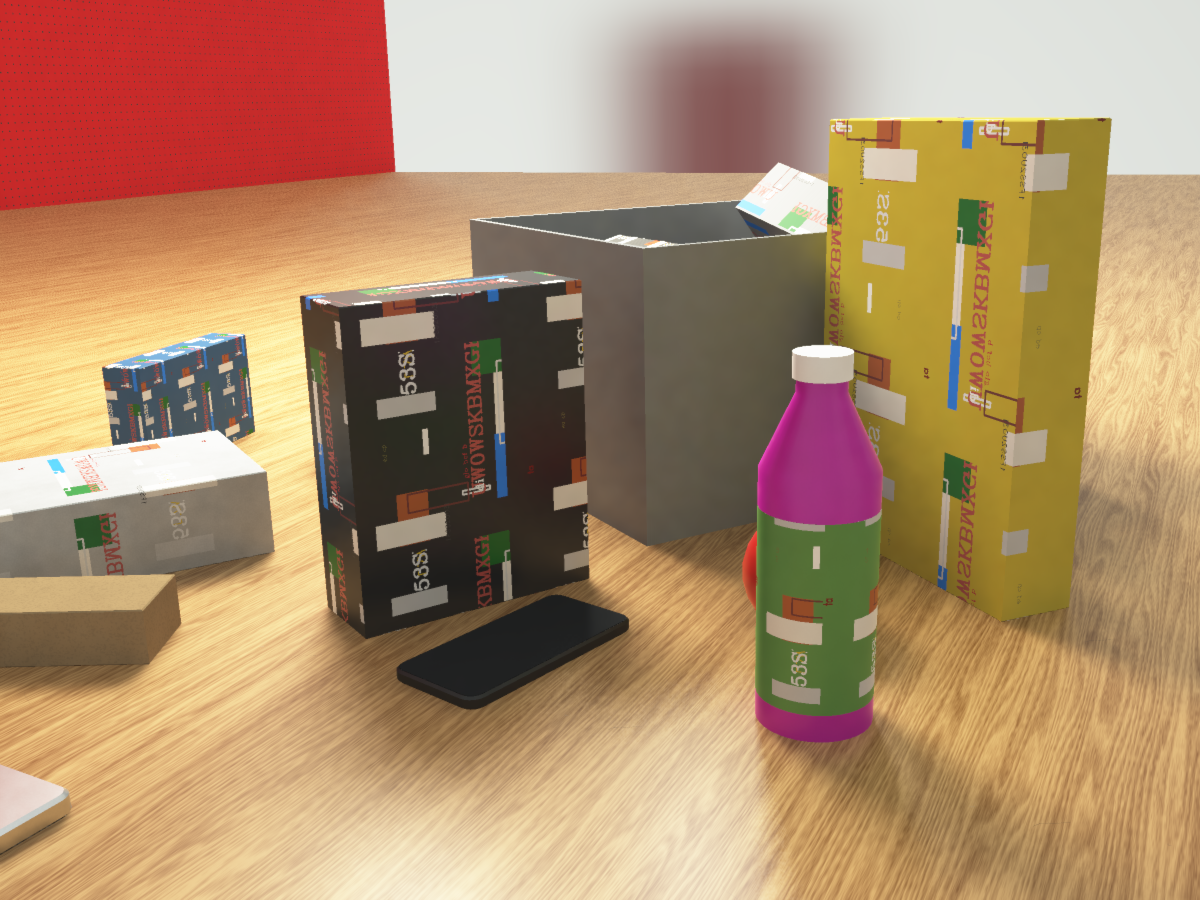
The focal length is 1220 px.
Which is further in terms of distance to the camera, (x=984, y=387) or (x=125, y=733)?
(x=984, y=387)

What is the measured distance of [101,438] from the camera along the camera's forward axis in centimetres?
124.8

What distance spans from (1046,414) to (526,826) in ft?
1.31

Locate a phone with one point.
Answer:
(511, 651)

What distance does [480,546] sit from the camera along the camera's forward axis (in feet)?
2.60

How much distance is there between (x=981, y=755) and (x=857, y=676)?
7.1 cm

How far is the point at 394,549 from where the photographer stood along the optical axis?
75.6cm

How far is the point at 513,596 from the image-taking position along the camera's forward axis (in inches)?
32.06

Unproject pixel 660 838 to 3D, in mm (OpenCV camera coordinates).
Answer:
(27, 174, 547)

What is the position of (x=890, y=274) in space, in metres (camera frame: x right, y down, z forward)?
(0.196, -0.119, 0.825)

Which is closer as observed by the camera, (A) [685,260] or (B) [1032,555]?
(B) [1032,555]

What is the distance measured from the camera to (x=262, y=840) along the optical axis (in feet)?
1.81

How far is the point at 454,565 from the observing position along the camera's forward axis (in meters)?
0.78

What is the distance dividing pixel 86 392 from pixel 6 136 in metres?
3.44

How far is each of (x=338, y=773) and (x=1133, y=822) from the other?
1.230ft

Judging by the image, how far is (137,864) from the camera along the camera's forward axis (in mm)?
537

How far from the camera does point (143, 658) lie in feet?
2.40

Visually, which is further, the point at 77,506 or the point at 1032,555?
the point at 77,506
